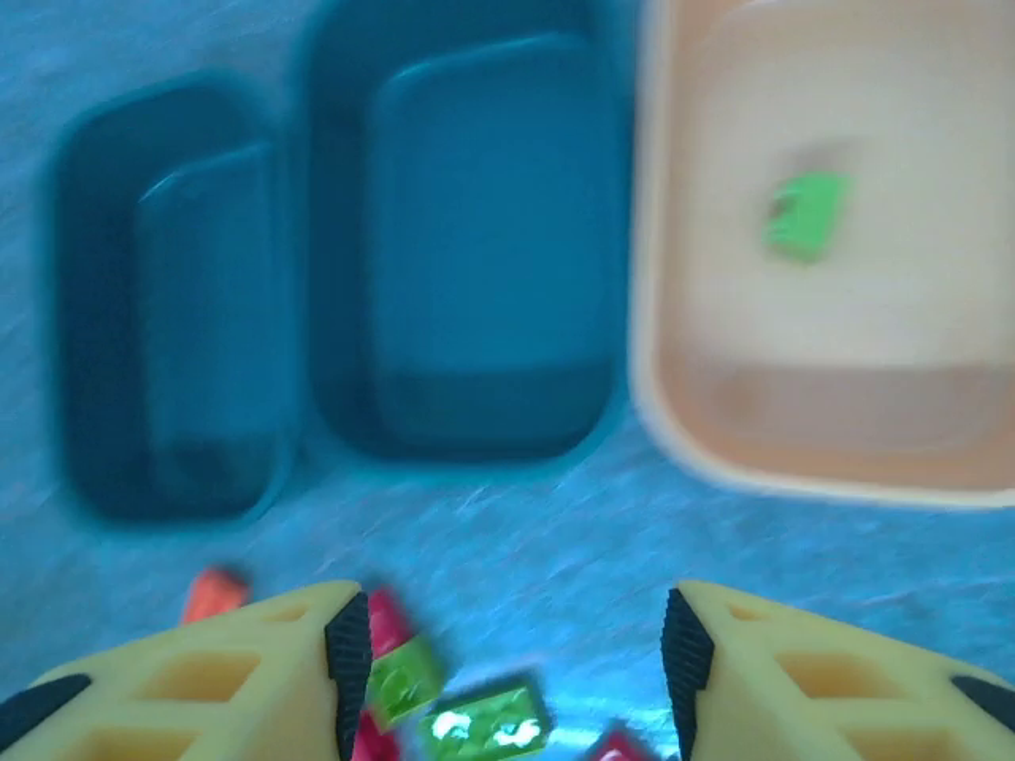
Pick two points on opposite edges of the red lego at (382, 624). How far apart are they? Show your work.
Actual size ≈ 2.9 cm
Endpoints: (369, 598), (394, 648)
Size in pixels = sqrt((394 - 369)^2 + (648 - 598)^2) = 56 px
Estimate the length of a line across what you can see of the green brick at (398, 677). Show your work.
Actual size ≈ 3.2 cm
Endpoints: (386, 655), (416, 709)
Size in pixels = sqrt((416 - 386)^2 + (709 - 655)^2) = 62 px
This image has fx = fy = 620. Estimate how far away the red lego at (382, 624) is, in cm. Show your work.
Depth = focal length * actual size / size in pixels = 620 * 2.9 / 56 = 32.1 cm
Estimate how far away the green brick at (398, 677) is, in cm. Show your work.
Depth = focal length * actual size / size in pixels = 620 * 3.2 / 62 = 32.0 cm
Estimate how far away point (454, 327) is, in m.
0.343
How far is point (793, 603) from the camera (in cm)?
28.7
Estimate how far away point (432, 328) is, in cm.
34.7
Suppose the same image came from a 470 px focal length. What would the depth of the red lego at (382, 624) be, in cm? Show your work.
Depth = focal length * actual size / size in pixels = 470 * 2.9 / 56 = 24.3 cm
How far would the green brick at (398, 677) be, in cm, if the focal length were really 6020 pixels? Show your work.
Depth = focal length * actual size / size in pixels = 6020 * 3.2 / 62 = 310.7 cm
